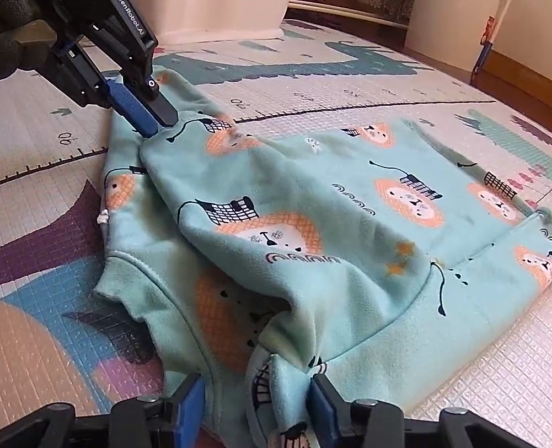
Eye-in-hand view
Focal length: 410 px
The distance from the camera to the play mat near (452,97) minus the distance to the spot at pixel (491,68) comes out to -26.2 in.
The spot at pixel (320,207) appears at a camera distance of 10.4 in.
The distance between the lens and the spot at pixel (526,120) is 32.2 in.
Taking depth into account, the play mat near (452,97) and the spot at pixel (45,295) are 31.4 in apart.
